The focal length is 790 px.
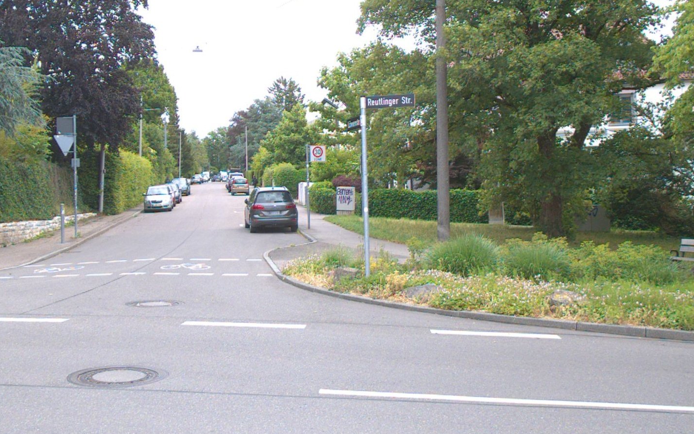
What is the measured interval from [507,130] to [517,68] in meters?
2.34

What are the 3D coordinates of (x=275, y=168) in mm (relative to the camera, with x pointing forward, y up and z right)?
(73068, 4313, -6673)

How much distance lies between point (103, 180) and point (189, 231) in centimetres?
1458

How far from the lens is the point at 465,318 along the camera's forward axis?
34.7 ft

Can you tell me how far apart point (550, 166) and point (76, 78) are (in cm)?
2274

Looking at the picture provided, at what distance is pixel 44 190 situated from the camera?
33.0 meters

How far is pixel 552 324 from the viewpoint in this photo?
10047mm

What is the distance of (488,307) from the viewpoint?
35.6 ft

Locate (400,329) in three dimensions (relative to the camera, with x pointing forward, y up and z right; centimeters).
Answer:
(958, -128, 63)

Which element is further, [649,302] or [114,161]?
[114,161]

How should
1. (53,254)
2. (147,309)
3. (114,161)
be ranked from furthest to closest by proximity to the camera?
(114,161)
(53,254)
(147,309)

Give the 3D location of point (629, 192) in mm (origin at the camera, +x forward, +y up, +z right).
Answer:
(26650, 789, 9362)

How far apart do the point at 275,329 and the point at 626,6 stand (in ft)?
49.5

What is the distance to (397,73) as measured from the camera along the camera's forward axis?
2908cm

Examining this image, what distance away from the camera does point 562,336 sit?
30.9 ft

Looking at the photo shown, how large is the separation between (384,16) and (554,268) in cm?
1443

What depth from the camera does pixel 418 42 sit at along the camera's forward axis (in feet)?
82.9

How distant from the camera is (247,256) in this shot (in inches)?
787

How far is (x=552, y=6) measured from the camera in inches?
847

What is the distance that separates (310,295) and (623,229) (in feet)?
72.7

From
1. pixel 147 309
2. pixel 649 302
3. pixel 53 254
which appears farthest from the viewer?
pixel 53 254

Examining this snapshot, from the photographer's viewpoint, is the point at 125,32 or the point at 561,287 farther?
the point at 125,32

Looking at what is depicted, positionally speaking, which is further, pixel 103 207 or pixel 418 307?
pixel 103 207
